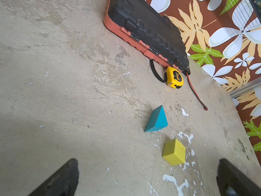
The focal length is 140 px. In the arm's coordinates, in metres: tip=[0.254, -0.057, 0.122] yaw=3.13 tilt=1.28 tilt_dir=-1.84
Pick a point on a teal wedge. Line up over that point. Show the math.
Teal wedge: at (156, 120)
Spot straight below the gripper: (79, 190)
Gap right in the picture ≈ 0.097 m
Gap up in the picture ≈ 0.103 m
Picture right, in the arm's axes = (cos(yaw), sin(yaw)) = (cos(3.13), sin(3.13)) = (-1.000, 0.012)
Picture up, in the arm's axes = (-sin(yaw), cos(yaw)) = (-0.012, -1.000)
Move = gap right * picture right + gap up * picture up = 0.097 * (-1.000, 0.012) + 0.103 * (-0.012, -1.000) = (-0.098, -0.102) m
Goal = tip + move = (0.254, -0.057) + (-0.098, -0.102) = (0.156, -0.159) m
Length of the move = sqrt((-0.098)^2 + (-0.102)^2) = 0.141 m
Already lined up (within 0.02 m)? 0.141 >= 0.02, so no
